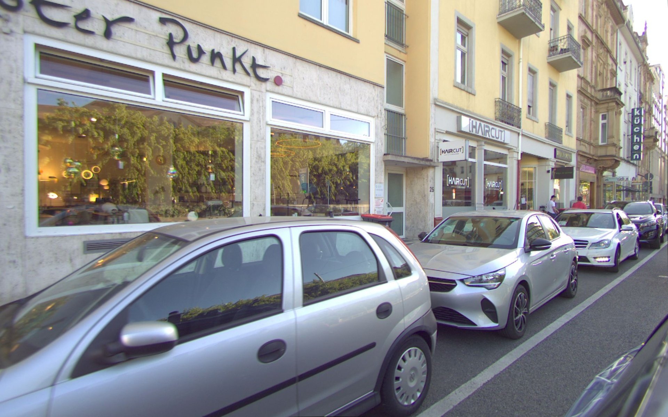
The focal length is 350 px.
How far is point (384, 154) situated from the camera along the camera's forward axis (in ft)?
30.2

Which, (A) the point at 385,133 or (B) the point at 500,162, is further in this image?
(B) the point at 500,162

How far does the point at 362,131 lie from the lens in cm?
931

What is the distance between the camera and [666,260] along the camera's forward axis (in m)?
8.93

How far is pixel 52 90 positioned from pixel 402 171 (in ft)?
29.3

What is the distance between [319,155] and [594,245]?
7.42 meters

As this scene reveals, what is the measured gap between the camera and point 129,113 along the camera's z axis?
1013cm

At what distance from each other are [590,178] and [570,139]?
5028 mm

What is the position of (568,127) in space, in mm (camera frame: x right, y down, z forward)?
(13575, -4208, 19649)

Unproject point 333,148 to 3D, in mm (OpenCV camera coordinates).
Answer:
(103, -1607, 10377)

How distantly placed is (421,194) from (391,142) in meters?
2.03

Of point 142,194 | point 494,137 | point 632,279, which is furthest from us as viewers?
point 494,137

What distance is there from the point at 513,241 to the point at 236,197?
4996 millimetres

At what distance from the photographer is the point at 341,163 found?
33.1 ft

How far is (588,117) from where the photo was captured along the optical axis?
22.7m

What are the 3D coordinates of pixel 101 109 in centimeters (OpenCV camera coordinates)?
(-639, -256, 966)

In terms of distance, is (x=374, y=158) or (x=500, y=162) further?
(x=500, y=162)

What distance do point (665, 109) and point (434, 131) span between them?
61.9m

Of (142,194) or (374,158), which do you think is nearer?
(142,194)

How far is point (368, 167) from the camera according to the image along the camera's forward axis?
9.18 meters

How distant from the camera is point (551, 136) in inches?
691

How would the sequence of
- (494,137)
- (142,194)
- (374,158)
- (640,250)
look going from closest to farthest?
(142,194), (374,158), (640,250), (494,137)

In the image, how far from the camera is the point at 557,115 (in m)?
18.8
